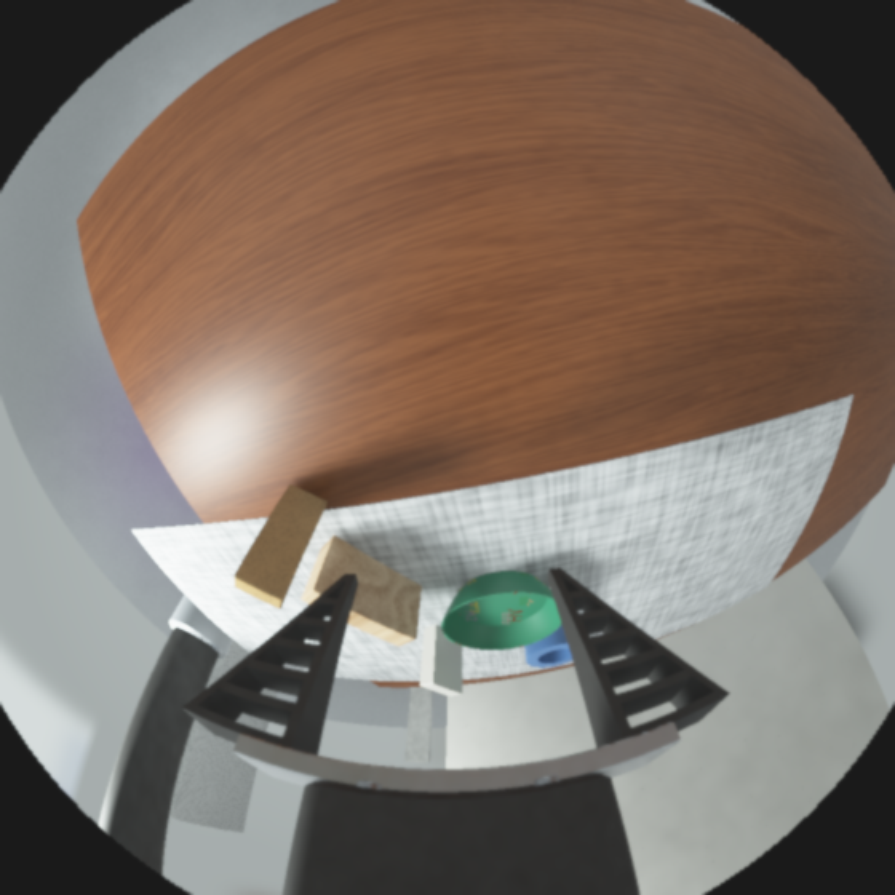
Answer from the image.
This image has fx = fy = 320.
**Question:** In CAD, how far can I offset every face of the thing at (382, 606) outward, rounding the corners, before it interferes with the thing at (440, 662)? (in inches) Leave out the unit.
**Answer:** 1.7

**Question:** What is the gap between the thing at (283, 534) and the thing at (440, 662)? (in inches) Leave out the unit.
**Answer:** 5.0

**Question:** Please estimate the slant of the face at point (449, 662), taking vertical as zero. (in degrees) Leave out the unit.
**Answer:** 0

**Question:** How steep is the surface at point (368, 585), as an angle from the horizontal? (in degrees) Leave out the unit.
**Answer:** 90

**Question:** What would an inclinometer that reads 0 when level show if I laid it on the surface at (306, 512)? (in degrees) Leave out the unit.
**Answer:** 90

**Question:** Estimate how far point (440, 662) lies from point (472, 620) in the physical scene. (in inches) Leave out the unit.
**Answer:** 1.6

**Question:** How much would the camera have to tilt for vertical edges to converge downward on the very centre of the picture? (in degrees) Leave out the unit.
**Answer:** 30

